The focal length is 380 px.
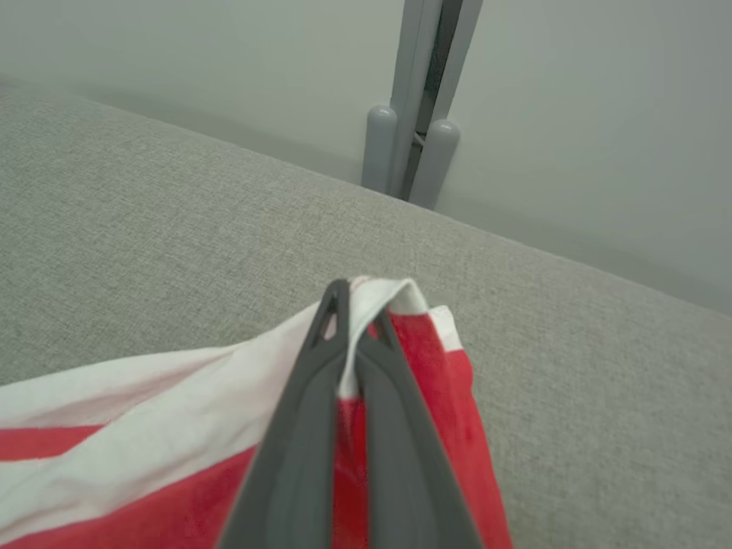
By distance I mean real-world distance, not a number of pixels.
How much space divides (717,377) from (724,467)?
44 mm

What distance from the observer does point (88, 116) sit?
240 mm

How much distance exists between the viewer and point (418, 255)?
0.203 meters

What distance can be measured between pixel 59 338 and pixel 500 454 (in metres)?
0.192

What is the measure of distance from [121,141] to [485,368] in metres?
0.250

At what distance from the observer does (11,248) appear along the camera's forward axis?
0.578 ft

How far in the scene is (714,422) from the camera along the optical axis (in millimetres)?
175

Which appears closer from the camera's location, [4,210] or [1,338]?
[1,338]

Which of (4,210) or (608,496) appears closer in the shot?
(608,496)

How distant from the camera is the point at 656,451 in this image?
0.539ft

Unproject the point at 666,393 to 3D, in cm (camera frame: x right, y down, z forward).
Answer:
(14.2, 5.7, 17.8)

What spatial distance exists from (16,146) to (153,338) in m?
0.175

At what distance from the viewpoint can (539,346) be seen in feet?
0.603

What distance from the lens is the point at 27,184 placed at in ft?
0.660

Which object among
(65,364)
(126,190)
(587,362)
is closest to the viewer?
(65,364)

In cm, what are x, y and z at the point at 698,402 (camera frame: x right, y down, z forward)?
(15.9, 6.1, 17.8)

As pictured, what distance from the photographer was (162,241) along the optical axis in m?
0.190
